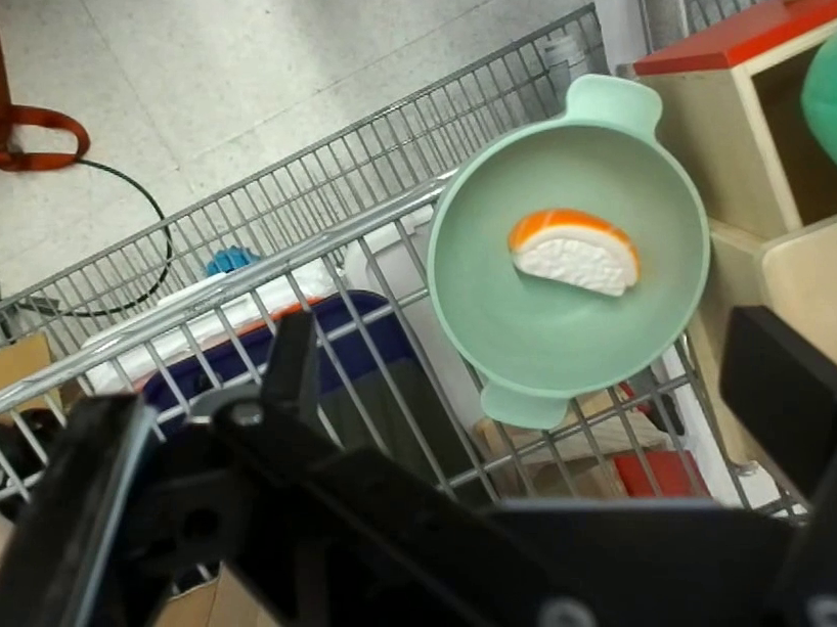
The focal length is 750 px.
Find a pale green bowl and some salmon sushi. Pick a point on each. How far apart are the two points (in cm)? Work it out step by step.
Pale green bowl: at (556, 339), depth: about 35.8 cm
Salmon sushi: at (569, 247), depth: about 33.4 cm
Difference across the image: about 4.4 cm
Depth difference = 35.8 - 33.4 = 2.4 cm
Total distance = sqrt(difference across the image^2 + depth difference^2) = sqrt(4.4^2 + 2.4^2) = 5.0 cm
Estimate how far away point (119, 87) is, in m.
1.023
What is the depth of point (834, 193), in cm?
26.9
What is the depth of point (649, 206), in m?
0.325
